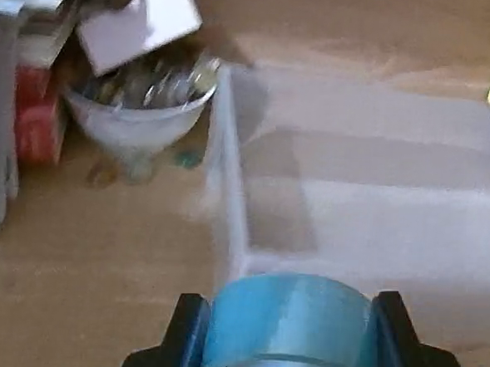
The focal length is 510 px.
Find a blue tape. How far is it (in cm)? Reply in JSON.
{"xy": [289, 348], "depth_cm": 9.2}
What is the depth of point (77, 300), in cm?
24.2
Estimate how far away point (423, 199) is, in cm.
37.8
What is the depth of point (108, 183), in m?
0.317
